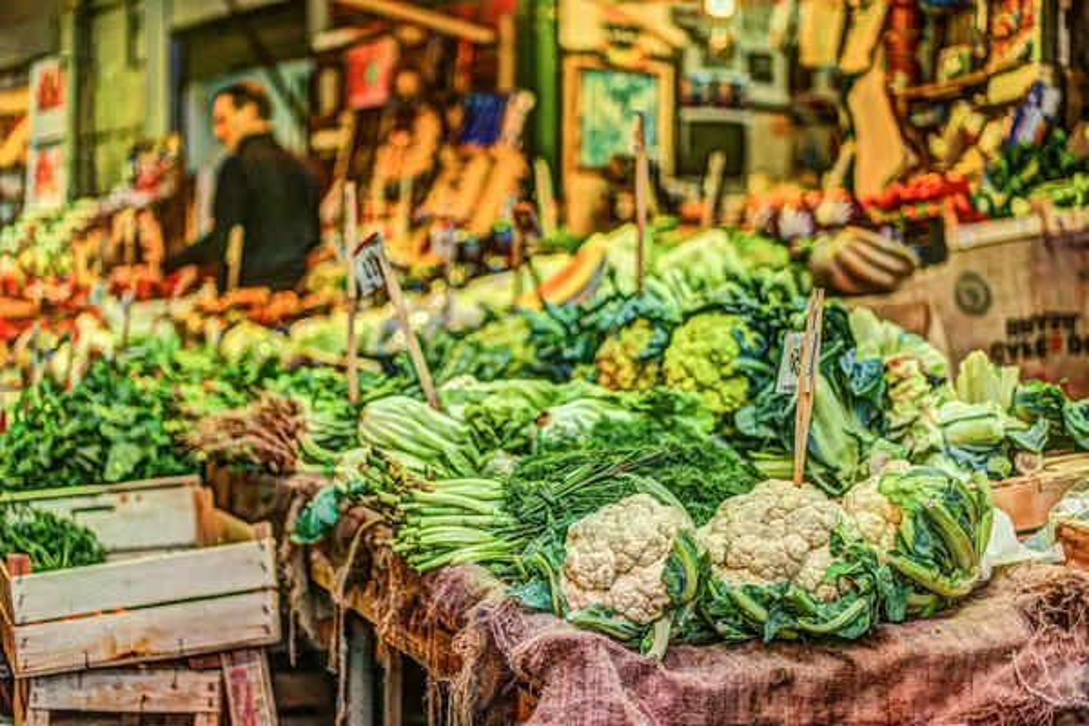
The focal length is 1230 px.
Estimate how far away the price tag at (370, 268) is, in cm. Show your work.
Opposite edges: (366, 237), (370, 294)
True size ~ 18.5 cm
Size in pixels = sqrt((370 - 366)**2 + (294 - 237)**2) = 57 px
Depth = focal length * true size / size in pixels = 1230 * 18.5 / 57 = 399.2 cm
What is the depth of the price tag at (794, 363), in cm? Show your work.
Opposite edges: (802, 332), (793, 394)
True size ~ 14.7 cm
Size in pixels = sqrt((802 - 793)**2 + (394 - 332)**2) = 63 px
Depth = focal length * true size / size in pixels = 1230 * 14.7 / 63 = 287.0 cm
